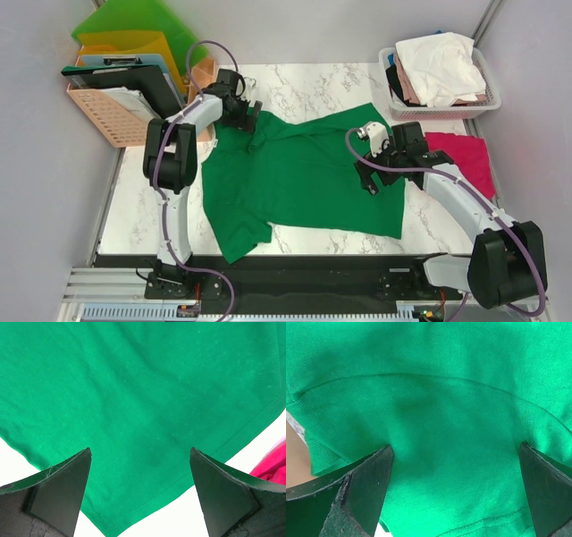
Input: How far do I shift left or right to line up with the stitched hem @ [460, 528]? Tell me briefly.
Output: Estimate: 0.4 cm to the right.
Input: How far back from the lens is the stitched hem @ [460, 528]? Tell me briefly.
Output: Estimated at 17.4 cm.
